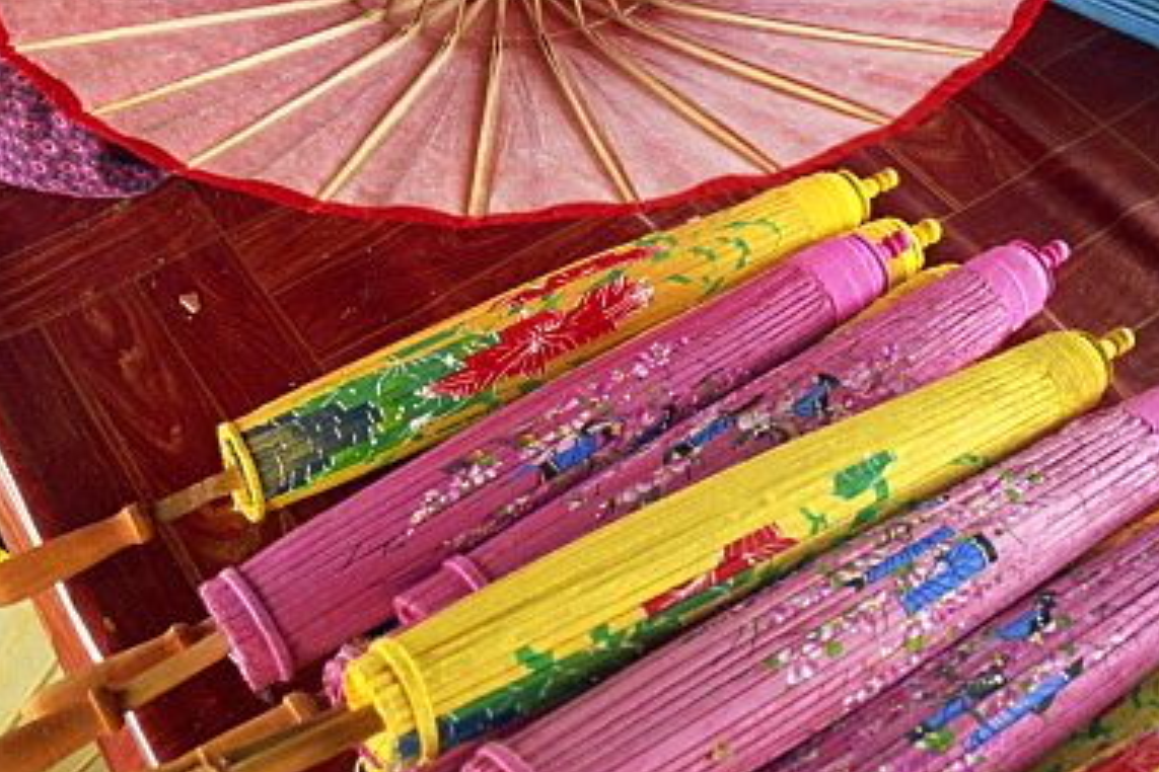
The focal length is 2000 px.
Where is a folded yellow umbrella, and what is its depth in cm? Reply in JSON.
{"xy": [704, 548], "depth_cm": 93.2}
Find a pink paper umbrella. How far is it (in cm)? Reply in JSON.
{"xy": [923, 752], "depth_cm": 89.3}
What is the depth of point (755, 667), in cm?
89.4
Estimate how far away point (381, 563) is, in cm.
99.4
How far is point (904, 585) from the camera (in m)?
0.923
